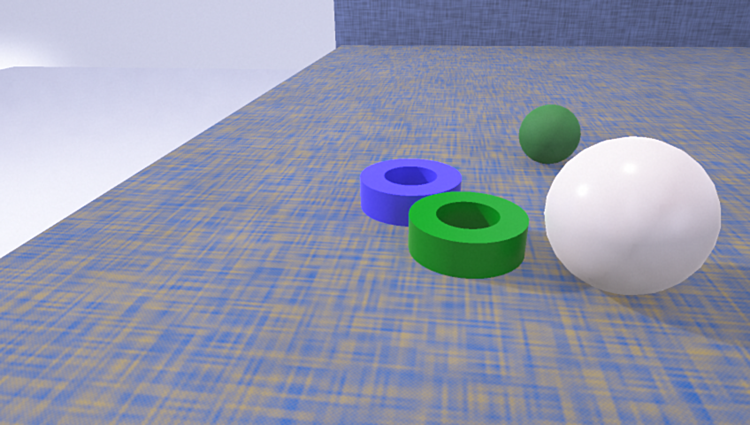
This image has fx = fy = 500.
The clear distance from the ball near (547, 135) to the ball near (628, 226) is 10.7 centimeters.
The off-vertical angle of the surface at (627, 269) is 13°.
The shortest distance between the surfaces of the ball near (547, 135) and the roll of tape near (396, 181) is 7.6 centimeters.
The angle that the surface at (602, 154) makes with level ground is 31°.
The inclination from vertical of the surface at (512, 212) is 90°.
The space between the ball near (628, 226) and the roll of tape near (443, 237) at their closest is 1.0 centimeters.
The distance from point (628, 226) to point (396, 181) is 15.7 centimeters.
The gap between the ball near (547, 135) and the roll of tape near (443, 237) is 10.0 centimeters.
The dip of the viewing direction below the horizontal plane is 25°.
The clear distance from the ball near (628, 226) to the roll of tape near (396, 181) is 6.1 centimeters.
